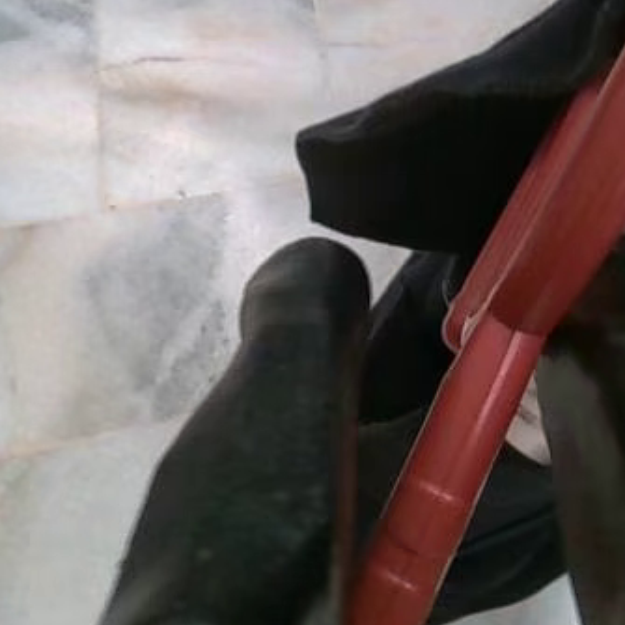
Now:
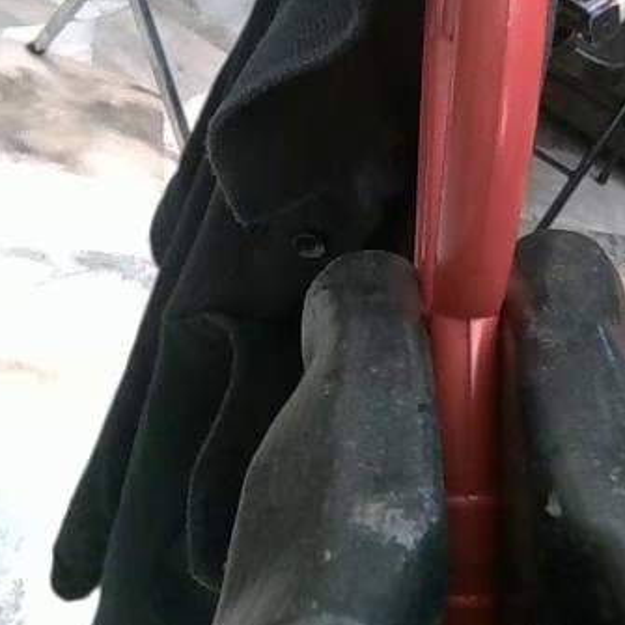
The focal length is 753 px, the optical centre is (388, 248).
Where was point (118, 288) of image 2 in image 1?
[266, 1]
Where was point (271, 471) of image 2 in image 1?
on the gripper
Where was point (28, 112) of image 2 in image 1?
out of view
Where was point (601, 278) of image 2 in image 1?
on the gripper
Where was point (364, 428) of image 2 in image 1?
on the gripper
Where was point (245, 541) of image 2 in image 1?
on the gripper
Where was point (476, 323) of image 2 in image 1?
moved
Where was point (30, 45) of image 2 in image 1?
out of view
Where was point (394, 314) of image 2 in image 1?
on the gripper
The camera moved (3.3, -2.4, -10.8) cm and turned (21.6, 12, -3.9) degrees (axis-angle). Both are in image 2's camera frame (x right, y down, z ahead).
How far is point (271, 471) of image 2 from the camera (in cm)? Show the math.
Match in image 1: it moves with the camera, so can't triangulate
Depth ≈ 6.1 cm
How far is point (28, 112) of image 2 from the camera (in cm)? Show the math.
Match in image 1: out of view, so can't triangulate
Depth ≈ 137.6 cm
